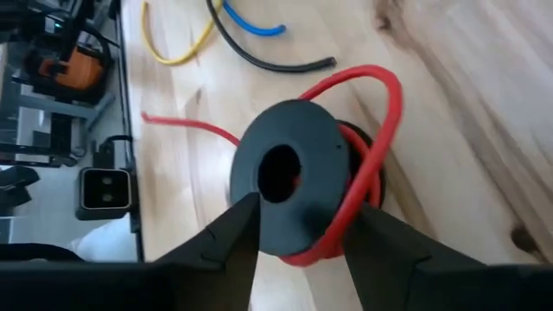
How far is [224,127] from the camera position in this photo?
0.213 m

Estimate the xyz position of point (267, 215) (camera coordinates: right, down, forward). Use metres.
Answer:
(-0.003, 0.026, 0.118)

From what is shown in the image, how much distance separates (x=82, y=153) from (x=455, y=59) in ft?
10.886

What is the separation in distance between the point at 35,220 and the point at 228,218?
4.002 meters

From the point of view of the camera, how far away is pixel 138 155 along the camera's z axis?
1.030 feet

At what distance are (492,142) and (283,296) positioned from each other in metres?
0.129

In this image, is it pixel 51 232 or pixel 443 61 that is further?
pixel 51 232

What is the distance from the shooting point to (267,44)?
190 mm

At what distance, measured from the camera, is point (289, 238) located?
11.0 centimetres

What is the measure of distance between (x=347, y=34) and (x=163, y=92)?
20.9 cm

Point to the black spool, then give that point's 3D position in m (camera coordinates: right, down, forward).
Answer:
(289,176), at (0.007, 0.011, 0.128)

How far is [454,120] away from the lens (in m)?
0.111

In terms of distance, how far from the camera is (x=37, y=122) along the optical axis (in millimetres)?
2800

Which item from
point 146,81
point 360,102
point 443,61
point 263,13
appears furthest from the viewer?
point 146,81

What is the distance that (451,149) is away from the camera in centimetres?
11.1

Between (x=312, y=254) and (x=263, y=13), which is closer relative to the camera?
(x=312, y=254)

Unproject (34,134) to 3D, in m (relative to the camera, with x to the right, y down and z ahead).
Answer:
(-2.342, -0.184, 2.671)

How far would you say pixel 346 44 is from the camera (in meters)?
0.149
